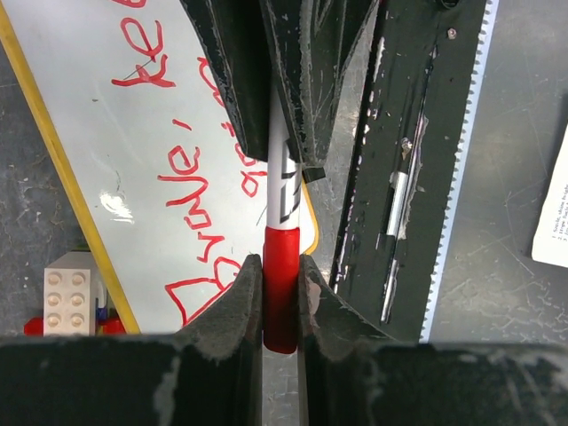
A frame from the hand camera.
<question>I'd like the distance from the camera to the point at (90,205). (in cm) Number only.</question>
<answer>20.5</answer>
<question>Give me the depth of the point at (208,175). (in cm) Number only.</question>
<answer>27.5</answer>
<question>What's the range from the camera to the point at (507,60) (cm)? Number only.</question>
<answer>42.9</answer>
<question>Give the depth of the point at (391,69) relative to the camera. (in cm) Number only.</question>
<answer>40.2</answer>
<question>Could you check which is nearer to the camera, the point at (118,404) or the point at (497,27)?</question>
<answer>point at (118,404)</answer>
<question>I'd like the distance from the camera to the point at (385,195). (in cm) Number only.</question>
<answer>41.7</answer>
